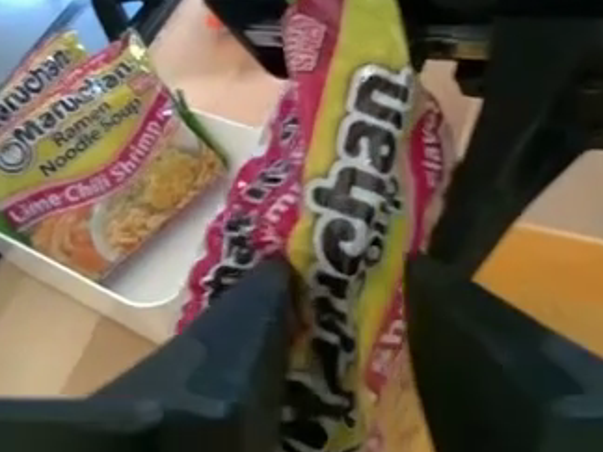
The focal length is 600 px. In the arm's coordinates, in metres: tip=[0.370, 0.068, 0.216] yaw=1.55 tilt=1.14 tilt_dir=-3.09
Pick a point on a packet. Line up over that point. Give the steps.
Packet: pixel (343, 183)
Where the gripper would land: (344, 275)
Gap right in the image: about 0.002 m
Gap up in the image: about 0.008 m
Image right, in the arm's axes = (cos(yaw), sin(yaw)) = (cos(1.55), sin(1.55)) = (0.021, 1.000)
Image up, in the arm's axes = (-sin(yaw), cos(yaw)) = (-1.000, 0.021)
Move = gap right * image right + gap up * image up = 0.002 * (0.021, 1.000) + 0.008 * (-1.000, 0.021) = (-0.008, 0.002) m
Goal = tip + move = (0.370, 0.068) + (-0.008, 0.002) = (0.362, 0.070) m
Distance to move = sqrt((-0.008)^2 + 0.002^2) = 0.008 m
Lined up already (within 0.02 m)? 0.008 < 0.02, so yes
